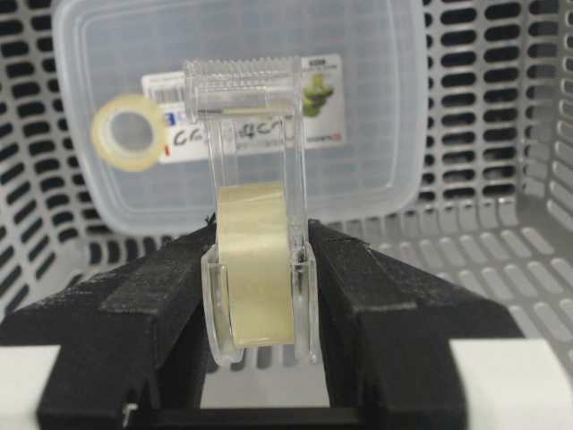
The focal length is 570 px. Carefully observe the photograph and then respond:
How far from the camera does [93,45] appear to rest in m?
0.323

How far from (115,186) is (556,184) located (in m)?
0.280

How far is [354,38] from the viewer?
0.317m

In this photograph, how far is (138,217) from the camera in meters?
0.363

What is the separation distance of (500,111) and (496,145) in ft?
0.072

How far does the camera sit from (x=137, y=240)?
0.383 meters

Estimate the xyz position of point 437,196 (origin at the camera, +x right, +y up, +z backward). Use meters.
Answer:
(0.110, 0.010, -0.387)

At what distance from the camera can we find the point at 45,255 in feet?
1.297

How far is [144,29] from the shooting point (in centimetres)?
31.9

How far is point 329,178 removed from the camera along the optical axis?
348 mm

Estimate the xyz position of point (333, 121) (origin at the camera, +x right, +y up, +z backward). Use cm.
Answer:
(3.4, 5.3, -33.5)

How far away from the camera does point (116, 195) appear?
0.357 m

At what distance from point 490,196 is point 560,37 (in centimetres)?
11.1

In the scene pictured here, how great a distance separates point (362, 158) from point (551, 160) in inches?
4.98
